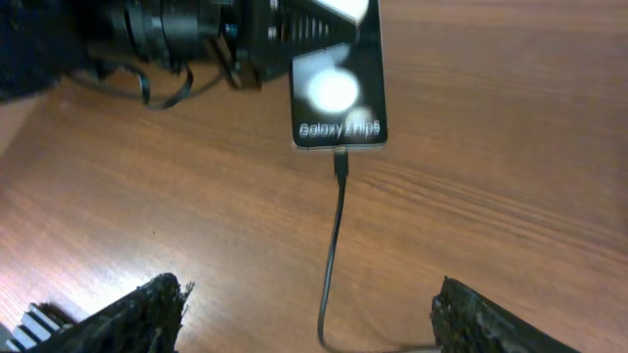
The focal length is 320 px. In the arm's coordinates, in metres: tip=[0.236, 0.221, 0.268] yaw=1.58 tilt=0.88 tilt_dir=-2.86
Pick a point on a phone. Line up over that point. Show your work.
Phone: at (337, 74)
Going straight down, the gripper lands at: (393, 308)
Error right in the picture: about -0.011 m
Error up in the picture: about 0.165 m
Picture right, in the arm's axes = (cos(yaw), sin(yaw)) = (cos(1.58), sin(1.58)) = (-0.009, 1.000)
Picture up, in the arm's axes = (-sin(yaw), cos(yaw)) = (-1.000, -0.009)
Move = error right * picture right + error up * picture up = -0.011 * (-0.009, 1.000) + 0.165 * (-1.000, -0.009) = (-0.165, -0.012) m
Goal = tip + move = (0.236, 0.221) + (-0.165, -0.012) = (0.071, 0.209) m
Length of the move = sqrt((-0.165)^2 + (-0.012)^2) = 0.165 m
Lined up before moving (within 0.02 m)? 0.165 >= 0.02, so no
